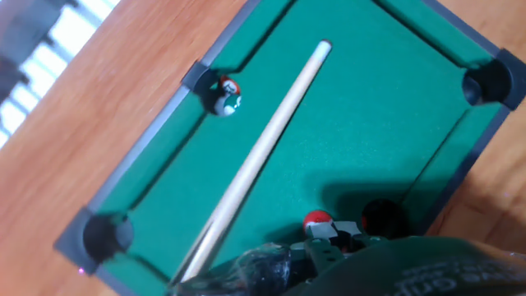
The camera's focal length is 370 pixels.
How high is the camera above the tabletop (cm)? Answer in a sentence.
The lens's height over the tabletop is 37.2 centimeters.
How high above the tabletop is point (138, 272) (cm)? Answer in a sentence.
Relative to the tabletop, the height of point (138, 272) is 7.0 centimeters.
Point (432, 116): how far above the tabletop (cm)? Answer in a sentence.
Relative to the tabletop, the height of point (432, 116) is 5.4 centimeters.
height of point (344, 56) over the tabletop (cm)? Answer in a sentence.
Relative to the tabletop, the height of point (344, 56) is 5.5 centimeters.
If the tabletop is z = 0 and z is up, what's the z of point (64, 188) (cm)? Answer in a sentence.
Relative to the tabletop, the height of point (64, 188) is 0.0 centimeters.
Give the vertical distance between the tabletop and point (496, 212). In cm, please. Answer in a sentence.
Measured up from the tabletop, point (496, 212) is at 0.0 centimeters.
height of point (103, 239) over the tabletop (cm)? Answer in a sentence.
Measured up from the tabletop, point (103, 239) is at 4.6 centimeters.
